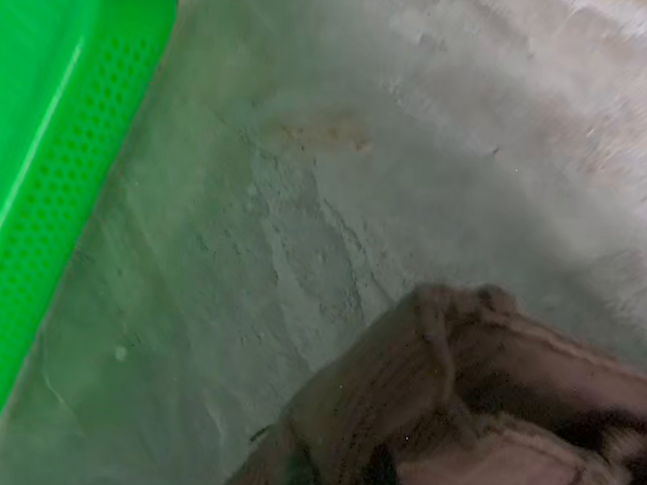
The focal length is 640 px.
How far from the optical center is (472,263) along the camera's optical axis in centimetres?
28.8

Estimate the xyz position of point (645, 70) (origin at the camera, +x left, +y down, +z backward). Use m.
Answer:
(-0.128, -0.064, -0.246)

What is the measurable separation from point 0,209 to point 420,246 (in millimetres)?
178

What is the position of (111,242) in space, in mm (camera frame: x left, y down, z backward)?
(118, -2, -372)

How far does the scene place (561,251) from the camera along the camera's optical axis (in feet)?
0.892

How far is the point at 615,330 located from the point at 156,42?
245 millimetres

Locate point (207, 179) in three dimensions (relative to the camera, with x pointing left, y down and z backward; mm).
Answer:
(60, -33, -340)

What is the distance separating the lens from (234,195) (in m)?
0.335

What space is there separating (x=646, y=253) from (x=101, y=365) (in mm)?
290

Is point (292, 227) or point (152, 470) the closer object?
point (292, 227)

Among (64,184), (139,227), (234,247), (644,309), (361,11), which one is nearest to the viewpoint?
(644,309)

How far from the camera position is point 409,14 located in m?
0.281

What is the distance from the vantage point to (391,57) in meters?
0.288

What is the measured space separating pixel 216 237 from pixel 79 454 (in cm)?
15.4

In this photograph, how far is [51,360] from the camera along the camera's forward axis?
40.4 cm

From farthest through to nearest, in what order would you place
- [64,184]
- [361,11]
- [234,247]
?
[234,247] → [64,184] → [361,11]

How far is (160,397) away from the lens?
0.373 meters

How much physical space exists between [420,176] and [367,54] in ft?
0.193

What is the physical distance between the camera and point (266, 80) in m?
0.317

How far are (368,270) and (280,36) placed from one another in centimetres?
11.5

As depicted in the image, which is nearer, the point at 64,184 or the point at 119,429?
the point at 64,184

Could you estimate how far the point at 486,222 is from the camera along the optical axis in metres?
0.283

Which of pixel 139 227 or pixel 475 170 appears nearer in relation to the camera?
pixel 475 170
